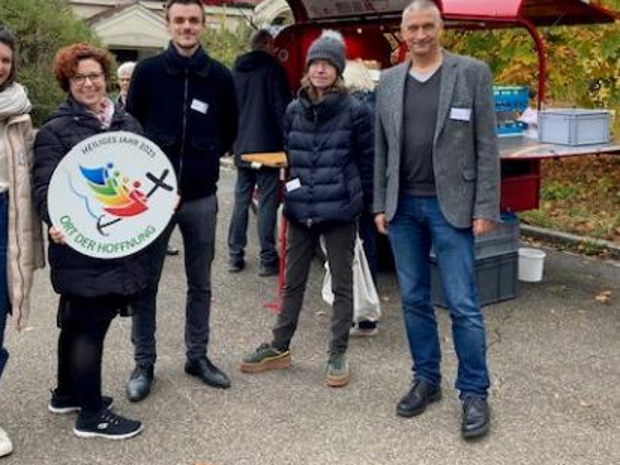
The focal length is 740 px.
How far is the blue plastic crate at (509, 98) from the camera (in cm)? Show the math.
Edge pixels: (493, 98), (529, 98)
Physical size ~ 31.5 cm
Apparent size = 529 - 493 = 36 px
Depth = focal length * physical size / apparent size = 740 * 31.5 / 36 = 647.5 cm
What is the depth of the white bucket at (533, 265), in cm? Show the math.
Edge pixels: (532, 247), (532, 283)
Physical size ~ 28.8 cm
Apparent size = 283 - 247 = 36 px
Depth = focal length * physical size / apparent size = 740 * 28.8 / 36 = 592.0 cm
